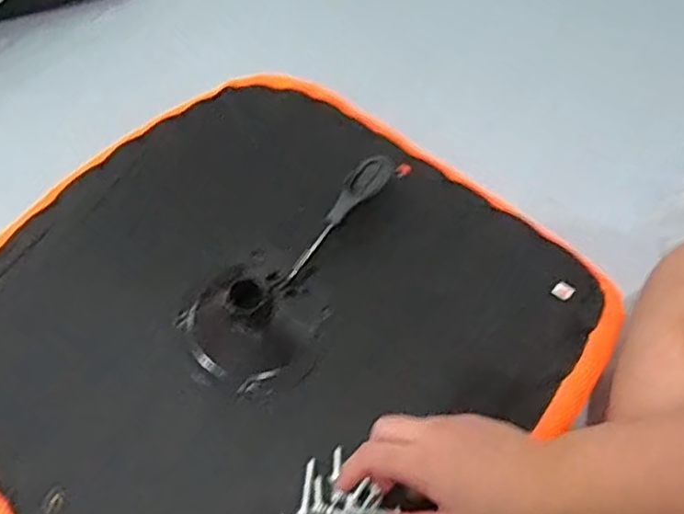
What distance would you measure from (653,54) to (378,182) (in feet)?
1.531

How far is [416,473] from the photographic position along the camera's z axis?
14.42 inches

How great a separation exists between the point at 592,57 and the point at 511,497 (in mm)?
645

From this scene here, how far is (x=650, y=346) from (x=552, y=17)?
1.774ft

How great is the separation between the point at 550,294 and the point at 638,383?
0.128m

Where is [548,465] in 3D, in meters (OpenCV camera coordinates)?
(0.112, 0.113, 0.342)

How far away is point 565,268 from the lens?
516 millimetres

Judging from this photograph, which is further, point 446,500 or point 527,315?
point 527,315

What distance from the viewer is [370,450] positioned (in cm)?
38.3

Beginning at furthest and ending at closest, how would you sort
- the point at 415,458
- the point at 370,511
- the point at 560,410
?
the point at 560,410 → the point at 370,511 → the point at 415,458

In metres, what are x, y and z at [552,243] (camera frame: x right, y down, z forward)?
(0.177, -0.011, 0.532)

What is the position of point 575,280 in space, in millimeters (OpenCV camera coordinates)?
(188, 19, 510)

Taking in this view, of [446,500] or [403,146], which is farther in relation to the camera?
[403,146]

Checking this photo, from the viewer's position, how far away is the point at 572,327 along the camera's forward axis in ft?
1.607

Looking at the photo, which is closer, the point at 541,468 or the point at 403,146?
the point at 541,468

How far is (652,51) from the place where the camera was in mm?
777

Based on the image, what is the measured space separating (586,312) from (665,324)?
0.099 m

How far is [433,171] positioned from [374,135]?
0.070 meters

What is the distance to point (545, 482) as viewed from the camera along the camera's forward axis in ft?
1.111

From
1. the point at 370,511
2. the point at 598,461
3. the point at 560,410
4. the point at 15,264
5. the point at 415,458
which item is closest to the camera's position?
the point at 598,461

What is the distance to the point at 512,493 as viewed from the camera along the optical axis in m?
0.344

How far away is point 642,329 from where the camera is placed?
1.334 ft

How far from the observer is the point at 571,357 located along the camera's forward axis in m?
0.481
